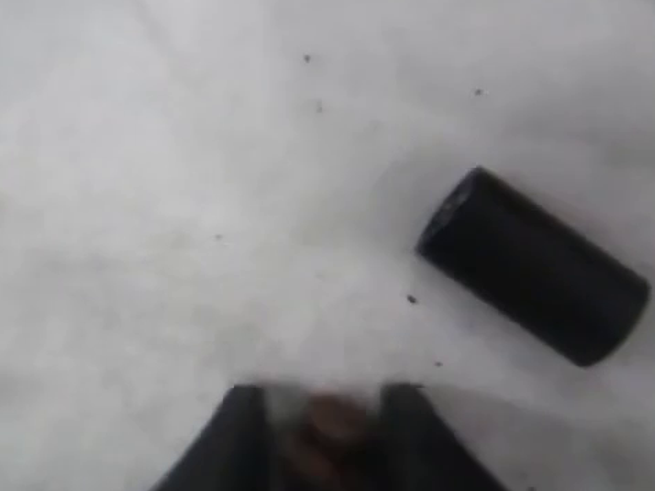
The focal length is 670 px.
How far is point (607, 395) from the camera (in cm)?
12.8
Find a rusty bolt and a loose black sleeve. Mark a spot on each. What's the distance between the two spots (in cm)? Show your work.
Rusty bolt: at (324, 432), depth ≈ 11.3 cm
Loose black sleeve: at (530, 285), depth ≈ 10.6 cm
Difference in the image plane ≈ 4.1 cm
Depth difference = 11.3 − 10.6 = 0.7 cm
Distance = √(difference in the image plane² + depth difference²) = √(4.1² + 0.7²) = 4.2 cm
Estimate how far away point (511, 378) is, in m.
0.128
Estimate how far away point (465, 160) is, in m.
0.126
